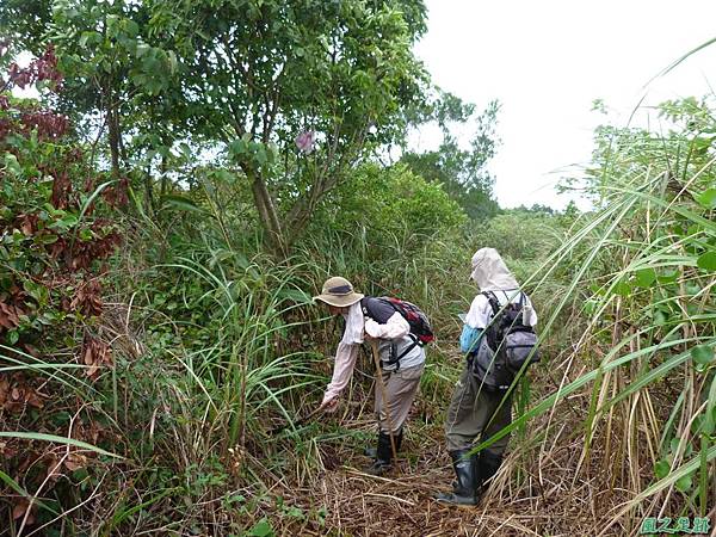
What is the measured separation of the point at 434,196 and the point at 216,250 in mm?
2677

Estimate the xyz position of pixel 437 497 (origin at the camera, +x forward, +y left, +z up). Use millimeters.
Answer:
(3445, -471, -1356)

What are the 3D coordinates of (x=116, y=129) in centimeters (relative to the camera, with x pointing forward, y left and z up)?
(482, 200, 115)

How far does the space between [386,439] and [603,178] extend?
2.27 m

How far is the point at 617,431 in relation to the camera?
229 cm

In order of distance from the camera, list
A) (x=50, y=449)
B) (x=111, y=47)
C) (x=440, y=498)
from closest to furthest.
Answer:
(x=50, y=449), (x=440, y=498), (x=111, y=47)

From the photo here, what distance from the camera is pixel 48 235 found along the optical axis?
2369 millimetres

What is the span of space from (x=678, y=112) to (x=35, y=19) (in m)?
5.17

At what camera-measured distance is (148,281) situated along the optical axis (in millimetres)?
4258

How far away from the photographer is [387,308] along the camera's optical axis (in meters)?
3.94

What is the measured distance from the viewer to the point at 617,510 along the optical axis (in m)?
2.29

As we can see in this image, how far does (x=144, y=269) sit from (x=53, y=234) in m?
1.88

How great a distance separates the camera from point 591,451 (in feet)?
9.21

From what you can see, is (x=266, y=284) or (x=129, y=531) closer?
(x=129, y=531)

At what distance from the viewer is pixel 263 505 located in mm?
2988

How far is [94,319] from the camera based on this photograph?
2713mm

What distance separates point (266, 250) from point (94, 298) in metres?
2.60

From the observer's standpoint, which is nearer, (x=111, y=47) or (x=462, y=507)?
(x=462, y=507)

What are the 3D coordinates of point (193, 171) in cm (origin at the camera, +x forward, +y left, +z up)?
(457, 129, 76)

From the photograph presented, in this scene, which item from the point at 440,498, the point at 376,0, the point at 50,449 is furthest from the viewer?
the point at 376,0

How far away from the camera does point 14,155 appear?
2473 millimetres

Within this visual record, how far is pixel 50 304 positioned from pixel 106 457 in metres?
0.73

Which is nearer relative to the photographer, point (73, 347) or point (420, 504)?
point (73, 347)
